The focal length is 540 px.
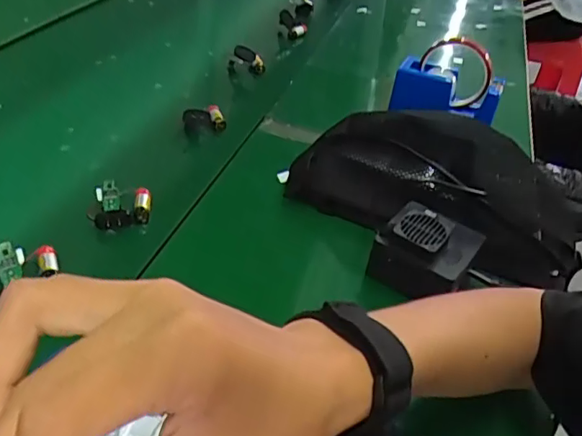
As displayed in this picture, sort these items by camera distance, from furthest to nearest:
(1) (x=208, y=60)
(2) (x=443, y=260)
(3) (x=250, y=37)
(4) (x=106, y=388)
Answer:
(3) (x=250, y=37) → (1) (x=208, y=60) → (2) (x=443, y=260) → (4) (x=106, y=388)

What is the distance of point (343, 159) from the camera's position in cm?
54.6

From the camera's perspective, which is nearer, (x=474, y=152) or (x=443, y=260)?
(x=443, y=260)

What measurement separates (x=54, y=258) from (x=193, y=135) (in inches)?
10.22

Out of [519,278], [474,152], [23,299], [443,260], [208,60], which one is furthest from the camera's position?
[208,60]

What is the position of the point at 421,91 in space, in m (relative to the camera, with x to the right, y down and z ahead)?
(0.170, -0.165, 0.702)

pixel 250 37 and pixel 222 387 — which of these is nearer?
pixel 222 387

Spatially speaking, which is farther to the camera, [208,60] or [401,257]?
[208,60]

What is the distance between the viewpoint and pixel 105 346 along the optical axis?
16.1 cm

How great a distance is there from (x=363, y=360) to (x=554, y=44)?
7.341 ft

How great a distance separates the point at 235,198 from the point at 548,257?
31.0 centimetres

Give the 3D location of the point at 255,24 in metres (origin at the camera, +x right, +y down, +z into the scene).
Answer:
(-0.079, -0.430, 1.189)

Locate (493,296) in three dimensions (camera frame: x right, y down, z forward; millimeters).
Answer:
(132, 51, 351)

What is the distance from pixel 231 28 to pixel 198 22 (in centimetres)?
10.9

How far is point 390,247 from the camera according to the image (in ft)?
1.470

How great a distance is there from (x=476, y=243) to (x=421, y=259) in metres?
0.062

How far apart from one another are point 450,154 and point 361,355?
16.21 inches

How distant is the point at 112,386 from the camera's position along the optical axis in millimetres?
147

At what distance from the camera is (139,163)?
68.3 centimetres

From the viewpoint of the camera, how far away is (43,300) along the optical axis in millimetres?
174

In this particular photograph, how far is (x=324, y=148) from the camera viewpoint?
0.539m

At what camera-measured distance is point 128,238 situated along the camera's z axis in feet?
1.688

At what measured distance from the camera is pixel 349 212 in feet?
1.785
